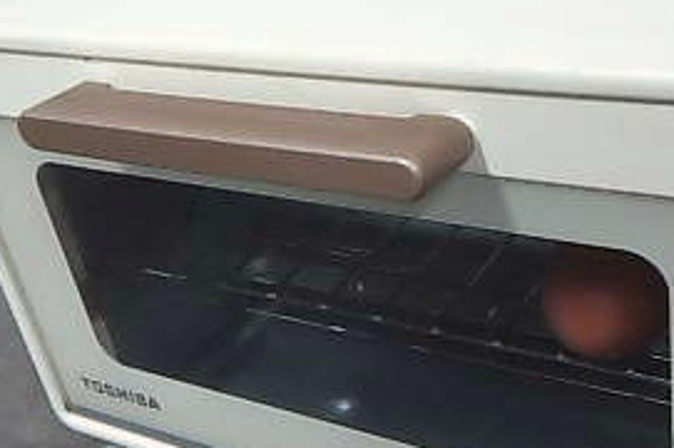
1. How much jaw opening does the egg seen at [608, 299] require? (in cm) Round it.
About 3 centimeters.
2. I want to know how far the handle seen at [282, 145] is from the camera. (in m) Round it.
It's roughly 0.27 meters from the lens.
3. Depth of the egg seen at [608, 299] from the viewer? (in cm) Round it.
The egg seen at [608, 299] sits about 29 centimeters away.
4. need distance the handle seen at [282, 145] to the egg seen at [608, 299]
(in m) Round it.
Somewhere around 0.09 meters.
